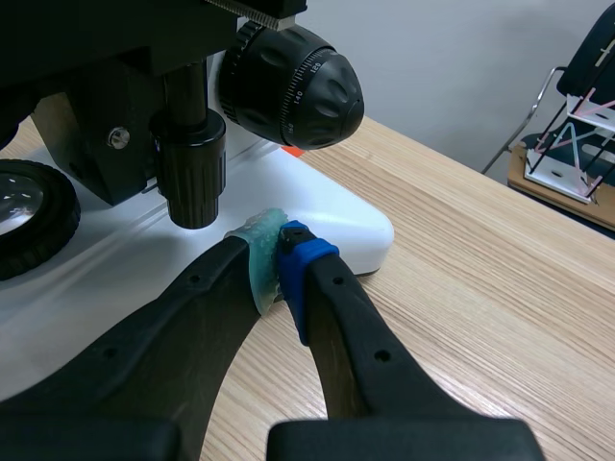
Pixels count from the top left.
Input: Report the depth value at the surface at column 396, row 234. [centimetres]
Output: About 30 cm from the camera.
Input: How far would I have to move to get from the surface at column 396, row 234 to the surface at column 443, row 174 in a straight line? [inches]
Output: I get 4 in.
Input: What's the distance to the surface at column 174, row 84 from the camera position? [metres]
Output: That's 0.12 m.
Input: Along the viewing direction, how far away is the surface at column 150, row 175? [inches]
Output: Around 7 in.
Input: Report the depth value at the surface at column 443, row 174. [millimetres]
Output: 373 mm from the camera.
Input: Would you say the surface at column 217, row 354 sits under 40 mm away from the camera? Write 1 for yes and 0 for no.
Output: 0
